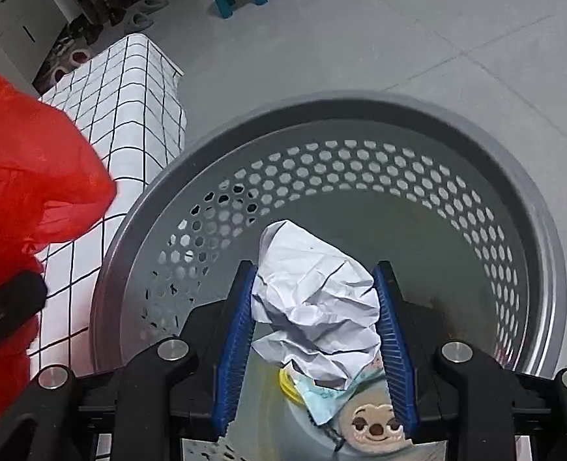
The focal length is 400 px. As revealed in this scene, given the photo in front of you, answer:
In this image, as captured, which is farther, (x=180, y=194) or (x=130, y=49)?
(x=130, y=49)

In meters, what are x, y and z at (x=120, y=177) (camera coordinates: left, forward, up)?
(0.150, 0.343, 0.045)

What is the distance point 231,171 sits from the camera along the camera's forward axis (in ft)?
0.96

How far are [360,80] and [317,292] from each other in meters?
0.98

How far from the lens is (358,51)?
3.498 feet

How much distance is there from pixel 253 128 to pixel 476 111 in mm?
703

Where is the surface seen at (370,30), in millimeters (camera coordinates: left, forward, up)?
(-264, 1104, 613)

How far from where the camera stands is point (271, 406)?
0.40 metres

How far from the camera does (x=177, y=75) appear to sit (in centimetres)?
63.1

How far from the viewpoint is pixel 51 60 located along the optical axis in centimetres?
212.6

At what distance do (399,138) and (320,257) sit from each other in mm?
157

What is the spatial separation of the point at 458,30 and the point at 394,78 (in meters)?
0.28

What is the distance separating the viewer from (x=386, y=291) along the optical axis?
0.346 feet

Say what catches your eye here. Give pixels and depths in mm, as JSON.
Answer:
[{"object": "grey perforated wastebasket", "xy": [539, 209], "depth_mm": 163}, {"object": "crumpled white paper ball", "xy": [311, 298], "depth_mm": 116}]

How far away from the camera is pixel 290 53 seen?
46.80 inches

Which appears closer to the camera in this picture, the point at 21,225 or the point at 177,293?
the point at 21,225

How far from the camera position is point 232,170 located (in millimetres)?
293

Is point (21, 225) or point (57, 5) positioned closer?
point (21, 225)
